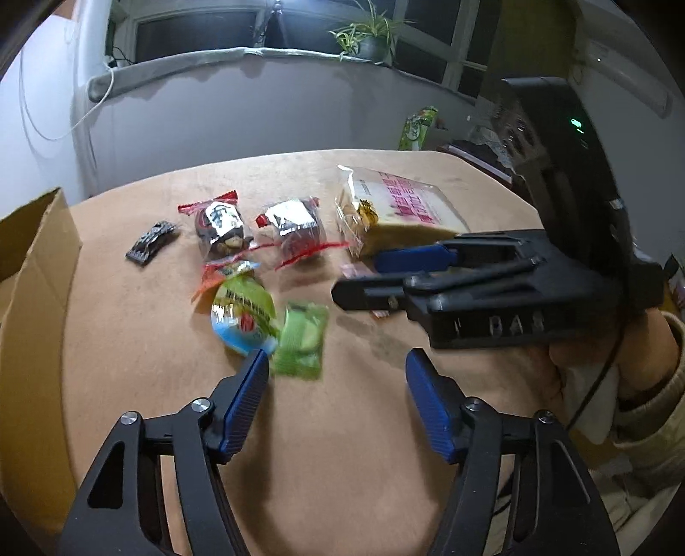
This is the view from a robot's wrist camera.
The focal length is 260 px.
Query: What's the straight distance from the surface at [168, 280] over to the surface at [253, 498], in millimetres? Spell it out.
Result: One hundred forty-eight millimetres.
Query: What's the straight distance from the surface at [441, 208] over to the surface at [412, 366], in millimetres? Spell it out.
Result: One hundred sixty-seven millimetres.
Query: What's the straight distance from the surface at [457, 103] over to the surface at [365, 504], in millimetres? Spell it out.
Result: One thousand three hundred eighty-two millimetres.
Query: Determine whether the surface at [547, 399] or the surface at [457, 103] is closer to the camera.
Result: The surface at [547, 399].
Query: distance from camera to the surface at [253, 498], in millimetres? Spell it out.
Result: Eighty-three millimetres.
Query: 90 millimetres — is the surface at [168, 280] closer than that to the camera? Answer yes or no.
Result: No.
